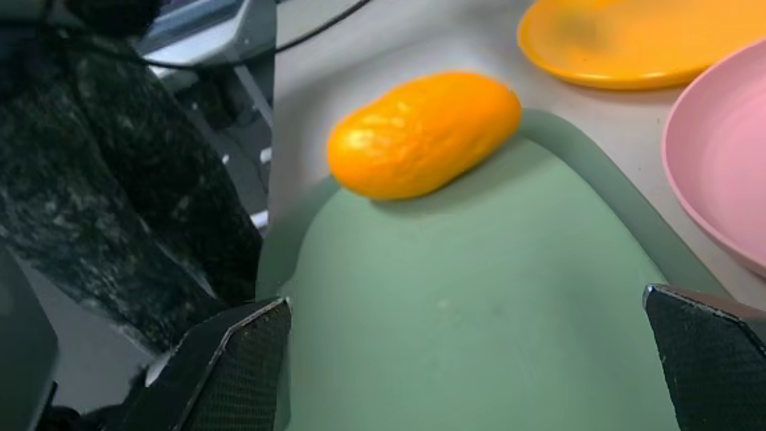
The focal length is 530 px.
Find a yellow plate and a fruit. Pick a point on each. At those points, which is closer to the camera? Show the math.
Yellow plate: at (625, 24), depth ≈ 36.3 cm
Fruit: at (439, 124), depth ≈ 27.3 cm
Comparison: 27.3 < 36.3
Closer to the camera: fruit
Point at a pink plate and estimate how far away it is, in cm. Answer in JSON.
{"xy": [758, 133], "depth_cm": 24.7}
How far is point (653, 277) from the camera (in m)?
0.215
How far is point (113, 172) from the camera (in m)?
0.869
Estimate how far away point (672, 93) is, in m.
0.294
